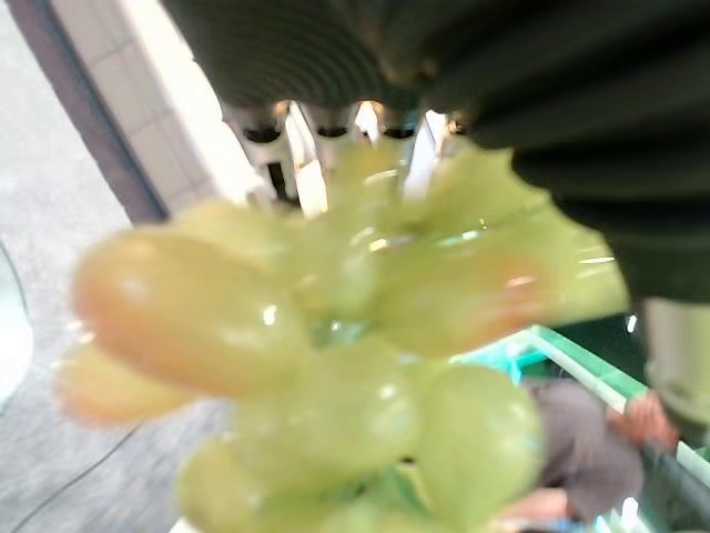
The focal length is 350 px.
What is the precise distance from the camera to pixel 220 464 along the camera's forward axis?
8.8 centimetres

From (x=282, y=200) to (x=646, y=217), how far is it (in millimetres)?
111

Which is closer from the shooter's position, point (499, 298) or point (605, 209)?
point (605, 209)

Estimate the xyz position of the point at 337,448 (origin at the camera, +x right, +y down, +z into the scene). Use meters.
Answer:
(-0.005, 0.036, 0.077)

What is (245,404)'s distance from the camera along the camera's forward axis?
0.09m

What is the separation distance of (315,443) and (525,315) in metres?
0.07

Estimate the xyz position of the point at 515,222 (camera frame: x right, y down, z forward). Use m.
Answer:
(0.044, -0.018, 0.099)

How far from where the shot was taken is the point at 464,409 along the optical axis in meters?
0.08

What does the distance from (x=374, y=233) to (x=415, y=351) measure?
0.117ft

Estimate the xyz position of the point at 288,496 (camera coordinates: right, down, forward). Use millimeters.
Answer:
(-18, 51, 85)

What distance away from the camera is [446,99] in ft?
0.20

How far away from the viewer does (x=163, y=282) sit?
0.252ft

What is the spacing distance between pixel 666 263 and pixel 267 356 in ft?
0.27

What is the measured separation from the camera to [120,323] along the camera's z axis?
0.07 metres

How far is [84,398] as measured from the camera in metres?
0.09

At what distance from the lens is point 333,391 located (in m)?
0.08

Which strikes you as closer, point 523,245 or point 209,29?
point 209,29

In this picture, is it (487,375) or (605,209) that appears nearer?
(605,209)

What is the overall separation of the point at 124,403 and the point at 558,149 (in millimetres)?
119

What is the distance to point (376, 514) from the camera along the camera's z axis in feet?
0.26
